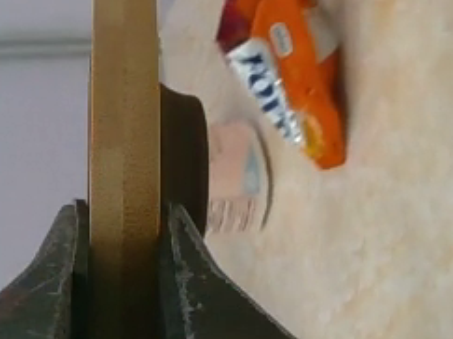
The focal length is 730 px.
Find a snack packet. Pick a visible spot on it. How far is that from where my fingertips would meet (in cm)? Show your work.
Where the fingertips would meet: at (132, 217), depth ~ 14.9 cm
Snack packet: at (276, 41), depth ~ 49.7 cm
Ahead = object depth - fingertip depth = 49.7 - 14.9 = 34.8 cm
Right of the fingertips ~ 8.9 cm
Down from the fingertips ~ -7.2 cm
Distance = sqrt(ahead**2 + right**2 + down**2) = sqrt(34.8**2 + 8.9**2 + (-7.2)**2) = 36.6 cm
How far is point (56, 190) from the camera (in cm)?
101.6
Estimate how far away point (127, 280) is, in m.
0.10
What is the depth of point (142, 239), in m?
0.12
